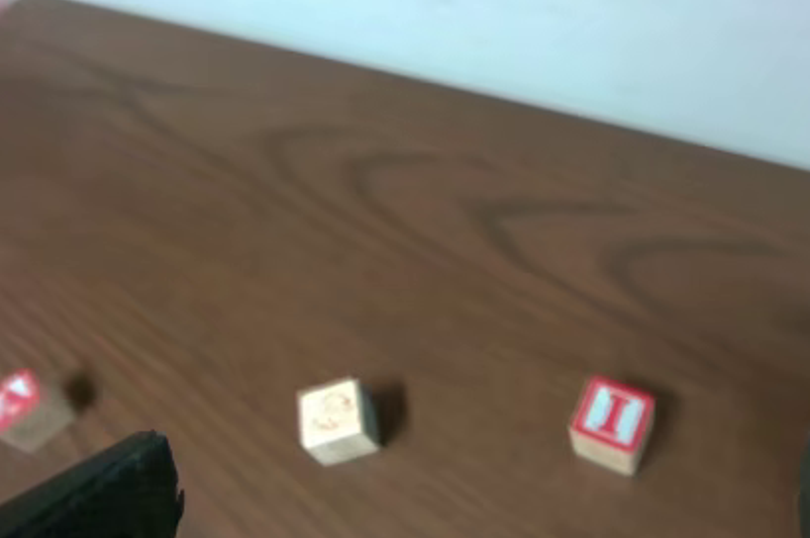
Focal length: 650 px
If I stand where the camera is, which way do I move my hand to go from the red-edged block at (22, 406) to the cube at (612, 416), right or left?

right

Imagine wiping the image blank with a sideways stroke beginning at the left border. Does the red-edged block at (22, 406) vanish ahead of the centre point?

yes

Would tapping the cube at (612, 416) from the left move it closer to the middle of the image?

no

